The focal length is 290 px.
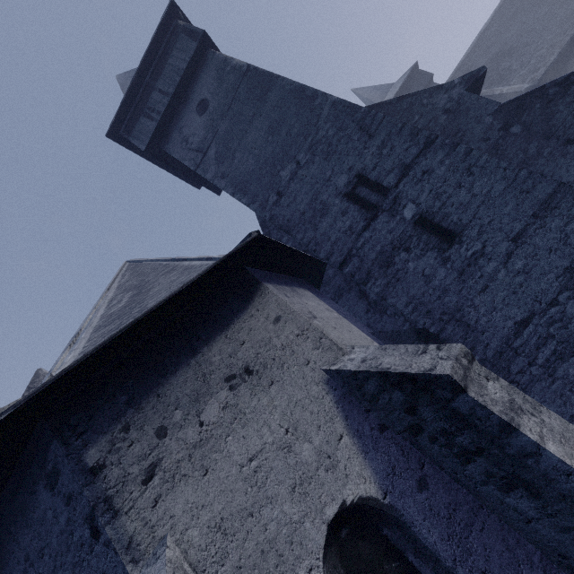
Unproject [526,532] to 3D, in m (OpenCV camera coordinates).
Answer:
(2.49, 2.55, 2.99)

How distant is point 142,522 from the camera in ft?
9.97

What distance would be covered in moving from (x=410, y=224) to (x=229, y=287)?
13.0 feet

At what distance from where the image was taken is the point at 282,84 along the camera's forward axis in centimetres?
747

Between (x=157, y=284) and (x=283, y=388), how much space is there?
129 inches

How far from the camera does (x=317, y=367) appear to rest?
4012 millimetres

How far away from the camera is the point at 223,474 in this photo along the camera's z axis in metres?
3.29

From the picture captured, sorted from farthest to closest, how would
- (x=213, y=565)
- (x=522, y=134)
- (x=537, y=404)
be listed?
1. (x=522, y=134)
2. (x=537, y=404)
3. (x=213, y=565)

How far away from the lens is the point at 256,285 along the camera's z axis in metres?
4.77

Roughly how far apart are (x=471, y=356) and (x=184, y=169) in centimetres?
1051

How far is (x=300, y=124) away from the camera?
717 centimetres

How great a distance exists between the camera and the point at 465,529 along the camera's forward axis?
3057 mm

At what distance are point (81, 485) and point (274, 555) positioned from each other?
2.25m

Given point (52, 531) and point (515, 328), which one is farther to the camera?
point (515, 328)

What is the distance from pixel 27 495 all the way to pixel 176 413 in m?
2.15

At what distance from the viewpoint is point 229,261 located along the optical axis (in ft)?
14.5

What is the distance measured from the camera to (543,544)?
2916 mm

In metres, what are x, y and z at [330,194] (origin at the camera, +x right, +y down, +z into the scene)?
(1.02, -2.18, 6.74)

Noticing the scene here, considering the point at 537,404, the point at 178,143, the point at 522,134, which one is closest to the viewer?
the point at 537,404

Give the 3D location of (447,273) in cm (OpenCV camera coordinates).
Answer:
(316, -27, 562)

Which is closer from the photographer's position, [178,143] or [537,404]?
[537,404]

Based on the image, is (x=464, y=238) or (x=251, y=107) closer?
(x=464, y=238)

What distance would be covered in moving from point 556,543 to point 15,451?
6.11m
